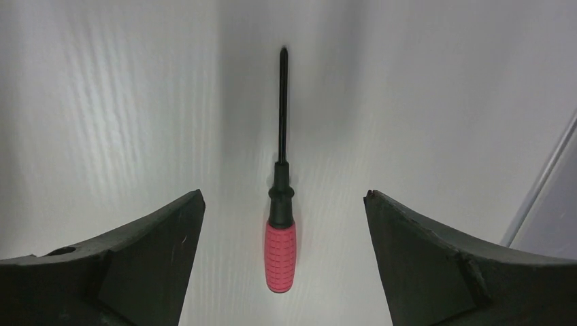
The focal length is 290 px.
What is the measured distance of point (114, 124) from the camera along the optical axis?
0.160m

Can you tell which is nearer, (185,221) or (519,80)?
(185,221)

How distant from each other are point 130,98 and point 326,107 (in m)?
0.110

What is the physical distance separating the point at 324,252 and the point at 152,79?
17.1cm

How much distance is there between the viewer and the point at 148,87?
155 mm

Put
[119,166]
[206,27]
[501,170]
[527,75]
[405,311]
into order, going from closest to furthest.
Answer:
1. [405,311]
2. [206,27]
3. [119,166]
4. [527,75]
5. [501,170]

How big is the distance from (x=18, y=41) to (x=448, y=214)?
0.294 meters

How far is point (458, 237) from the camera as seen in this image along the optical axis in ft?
0.287

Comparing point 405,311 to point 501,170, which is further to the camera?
point 501,170

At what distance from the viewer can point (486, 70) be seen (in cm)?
18.8

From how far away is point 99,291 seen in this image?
0.221 ft

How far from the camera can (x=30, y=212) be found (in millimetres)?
173

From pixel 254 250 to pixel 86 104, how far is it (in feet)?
0.461

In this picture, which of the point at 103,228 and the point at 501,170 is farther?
the point at 501,170

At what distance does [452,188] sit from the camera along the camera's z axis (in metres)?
0.228

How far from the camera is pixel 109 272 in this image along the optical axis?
2.79 inches

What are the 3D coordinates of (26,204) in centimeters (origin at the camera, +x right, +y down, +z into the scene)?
(-15.2, 2.4, 17.0)

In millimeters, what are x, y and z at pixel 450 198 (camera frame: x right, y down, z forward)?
(130, 28, 232)

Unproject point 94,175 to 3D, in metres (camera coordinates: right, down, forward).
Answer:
(-0.112, 0.007, 0.170)

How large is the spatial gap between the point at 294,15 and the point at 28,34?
0.126 metres

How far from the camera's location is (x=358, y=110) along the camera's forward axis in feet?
0.602

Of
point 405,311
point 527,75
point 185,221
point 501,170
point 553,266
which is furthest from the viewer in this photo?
point 501,170

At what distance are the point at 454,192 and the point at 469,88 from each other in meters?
0.083
